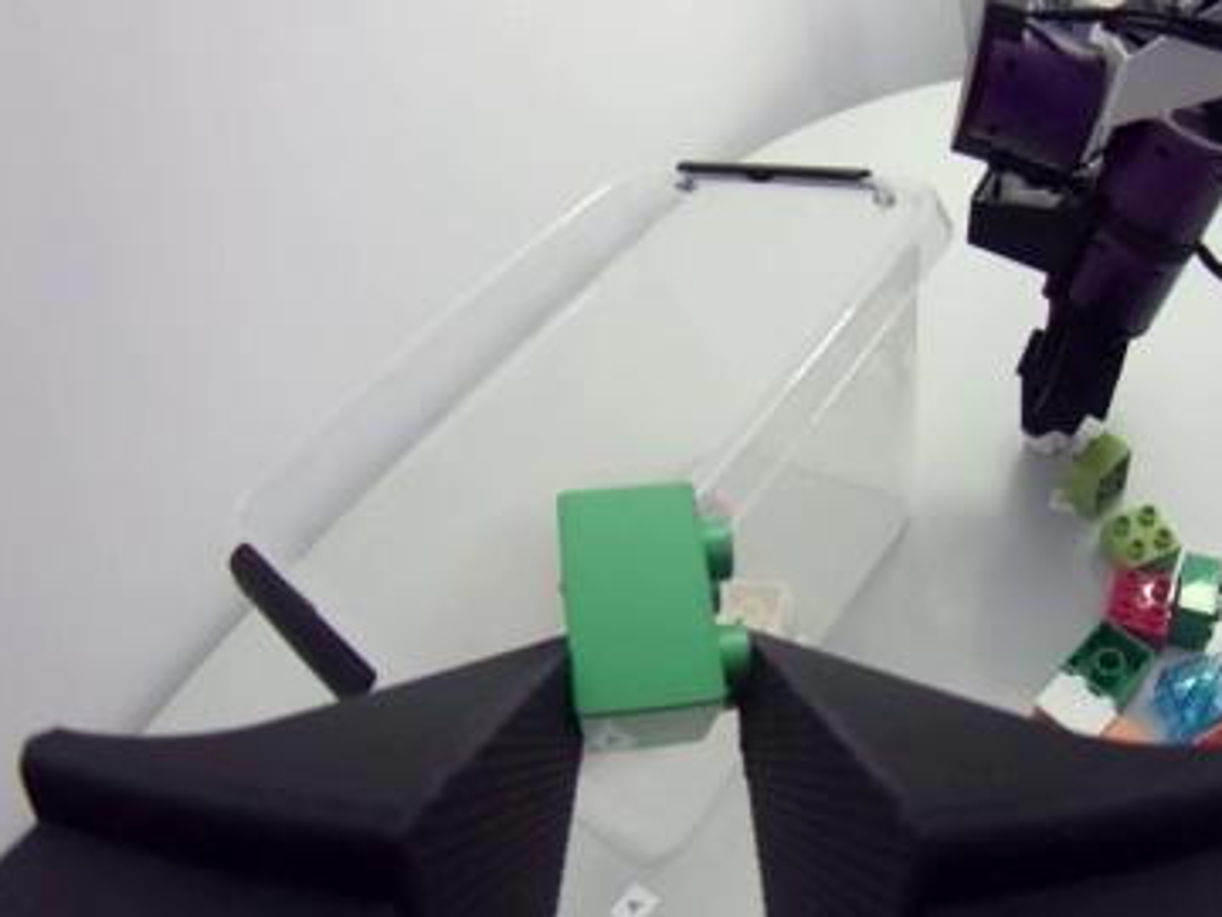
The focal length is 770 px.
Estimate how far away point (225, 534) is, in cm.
49.5
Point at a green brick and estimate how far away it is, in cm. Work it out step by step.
Position in the image: (639, 585)
Opposite edges: (639, 488), (655, 711)
Size in the image = √((655 - 639)² + (711 - 488)²) = 224 px
True size ≈ 3.1 cm
Distance = focal length · true size / size in the image = 770 · 3.1 / 224 = 10.7 cm
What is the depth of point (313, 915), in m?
0.04
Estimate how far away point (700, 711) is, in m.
0.10
